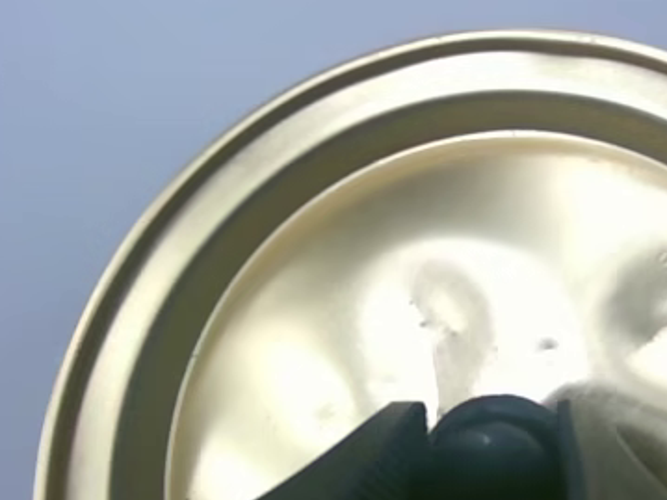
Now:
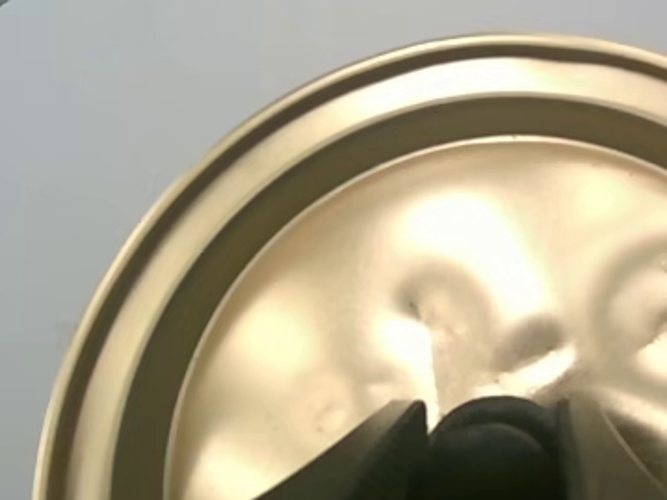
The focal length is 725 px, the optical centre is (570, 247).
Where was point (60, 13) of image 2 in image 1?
out of view
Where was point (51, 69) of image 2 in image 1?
out of view
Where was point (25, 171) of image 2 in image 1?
out of view
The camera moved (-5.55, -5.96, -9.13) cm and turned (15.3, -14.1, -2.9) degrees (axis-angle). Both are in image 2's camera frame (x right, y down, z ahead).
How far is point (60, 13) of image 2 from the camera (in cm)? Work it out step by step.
Same point in image 1: out of view, so can't triangulate
Depth ≈ 29.6 cm
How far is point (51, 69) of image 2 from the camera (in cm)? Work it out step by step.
Same point in image 1: out of view, so can't triangulate
Depth ≈ 29.2 cm
